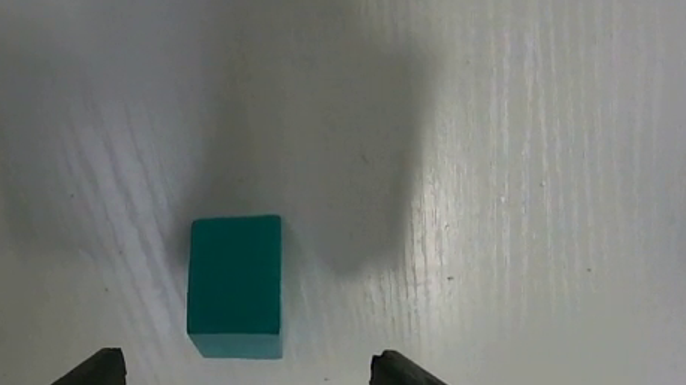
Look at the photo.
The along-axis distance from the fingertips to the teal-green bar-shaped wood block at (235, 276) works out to 1.0 inches.
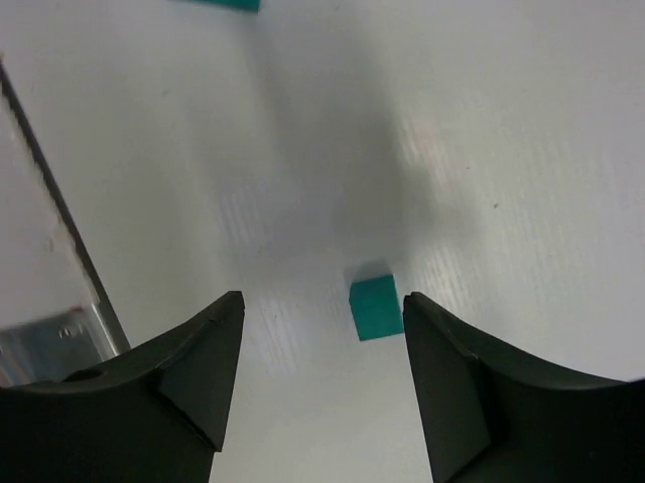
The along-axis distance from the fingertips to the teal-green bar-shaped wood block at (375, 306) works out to 1.4 inches.
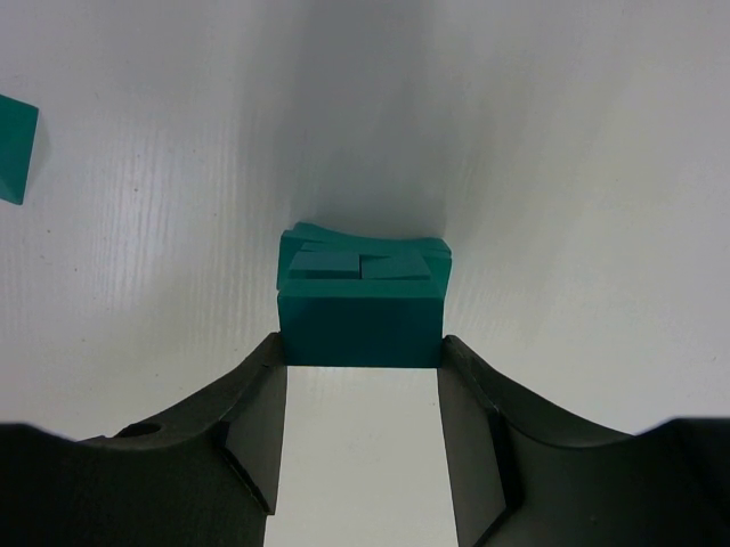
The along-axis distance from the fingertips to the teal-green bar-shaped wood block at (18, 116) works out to 4.2 inches.
